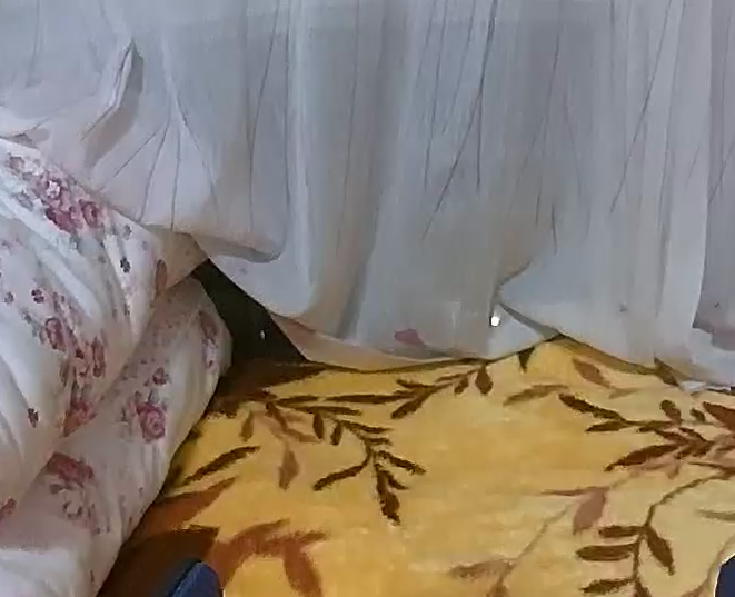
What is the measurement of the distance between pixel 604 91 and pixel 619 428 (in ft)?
1.064

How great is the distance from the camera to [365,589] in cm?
43.9

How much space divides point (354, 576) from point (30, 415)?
24.4cm

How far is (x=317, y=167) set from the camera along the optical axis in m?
0.618

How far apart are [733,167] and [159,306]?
575 millimetres

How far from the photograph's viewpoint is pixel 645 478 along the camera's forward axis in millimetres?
534

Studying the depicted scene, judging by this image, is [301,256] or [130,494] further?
[301,256]

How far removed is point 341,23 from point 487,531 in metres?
0.449

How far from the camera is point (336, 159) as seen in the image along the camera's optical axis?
621 mm

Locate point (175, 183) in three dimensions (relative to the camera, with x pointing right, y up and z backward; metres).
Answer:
(-0.162, 0.097, -0.553)

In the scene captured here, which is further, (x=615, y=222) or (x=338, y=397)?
(x=338, y=397)

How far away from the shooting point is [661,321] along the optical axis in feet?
2.056

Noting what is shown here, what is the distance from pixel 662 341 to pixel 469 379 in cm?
20.9

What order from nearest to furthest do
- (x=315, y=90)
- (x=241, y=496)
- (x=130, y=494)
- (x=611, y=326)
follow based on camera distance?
(x=130, y=494)
(x=241, y=496)
(x=315, y=90)
(x=611, y=326)

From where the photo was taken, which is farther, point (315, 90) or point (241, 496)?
point (315, 90)

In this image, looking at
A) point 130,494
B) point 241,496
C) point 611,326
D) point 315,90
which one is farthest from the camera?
point 611,326

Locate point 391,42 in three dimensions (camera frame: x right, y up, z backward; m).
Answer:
(0.017, 0.240, -0.610)

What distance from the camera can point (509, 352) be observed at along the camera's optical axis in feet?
2.439

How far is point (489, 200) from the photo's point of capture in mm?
634

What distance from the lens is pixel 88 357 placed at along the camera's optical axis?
1.431 feet

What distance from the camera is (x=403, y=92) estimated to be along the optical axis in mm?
626

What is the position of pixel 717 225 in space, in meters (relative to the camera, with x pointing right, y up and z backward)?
(0.340, 0.080, -0.609)

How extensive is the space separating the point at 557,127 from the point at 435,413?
30.4cm
